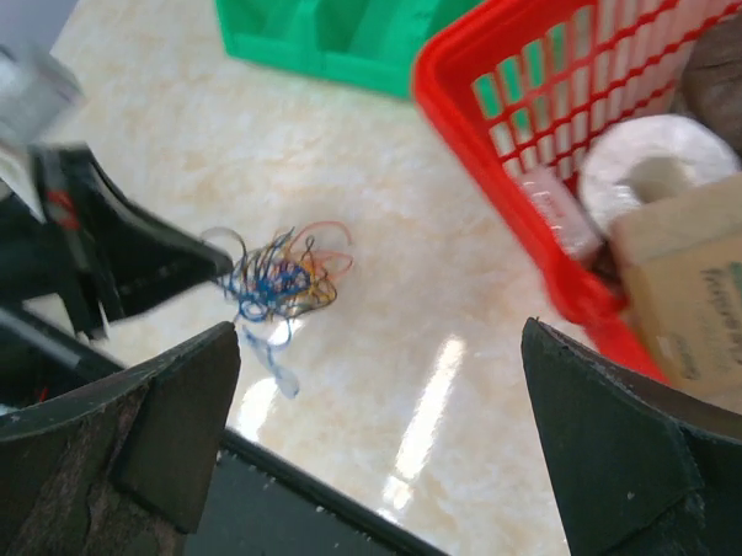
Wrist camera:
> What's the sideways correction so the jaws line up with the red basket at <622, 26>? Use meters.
Best guess: 0.143 m right.
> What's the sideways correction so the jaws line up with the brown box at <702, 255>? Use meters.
Best guess: 0.171 m right.
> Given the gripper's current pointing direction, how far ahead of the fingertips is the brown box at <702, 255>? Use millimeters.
About 89 mm along the axis.
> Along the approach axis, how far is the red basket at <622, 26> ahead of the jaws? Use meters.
Something like 0.215 m.
